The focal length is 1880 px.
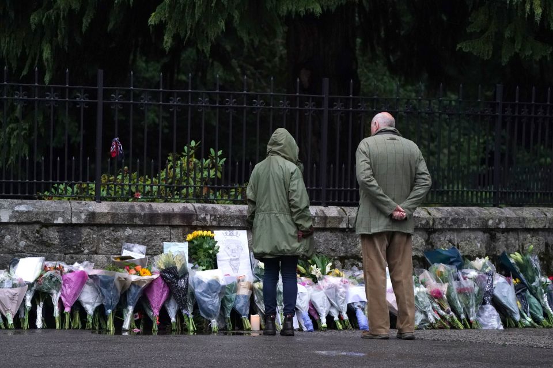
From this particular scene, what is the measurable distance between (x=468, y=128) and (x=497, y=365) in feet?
26.1

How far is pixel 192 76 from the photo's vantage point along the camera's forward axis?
3006 centimetres

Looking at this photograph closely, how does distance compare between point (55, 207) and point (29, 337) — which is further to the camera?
point (55, 207)

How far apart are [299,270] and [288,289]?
2425 mm

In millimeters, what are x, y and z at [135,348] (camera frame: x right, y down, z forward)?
(-905, 1051, 12062)

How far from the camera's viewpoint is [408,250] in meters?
14.2

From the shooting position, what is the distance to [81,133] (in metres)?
17.2

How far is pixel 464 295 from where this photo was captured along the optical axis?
1617cm

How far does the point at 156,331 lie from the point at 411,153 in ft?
8.00

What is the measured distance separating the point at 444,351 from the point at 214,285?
9.84ft

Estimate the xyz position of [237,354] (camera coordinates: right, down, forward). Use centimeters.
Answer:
(-24, 105, 1159)

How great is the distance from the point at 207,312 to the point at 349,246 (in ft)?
11.3

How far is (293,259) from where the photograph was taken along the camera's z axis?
14.4 metres

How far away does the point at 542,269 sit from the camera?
18.8 meters

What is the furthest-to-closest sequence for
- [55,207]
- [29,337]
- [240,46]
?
[240,46], [55,207], [29,337]

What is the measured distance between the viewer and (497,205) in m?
19.3

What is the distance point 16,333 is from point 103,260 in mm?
3210

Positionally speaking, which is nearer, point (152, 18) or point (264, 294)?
point (264, 294)

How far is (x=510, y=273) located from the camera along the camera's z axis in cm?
1773

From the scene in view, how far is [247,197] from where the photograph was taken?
48.4 ft

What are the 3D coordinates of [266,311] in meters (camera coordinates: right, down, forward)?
(-0.07, 0.99, 14.59)

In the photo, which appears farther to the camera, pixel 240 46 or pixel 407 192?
pixel 240 46

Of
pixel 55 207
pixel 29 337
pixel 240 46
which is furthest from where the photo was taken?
pixel 240 46
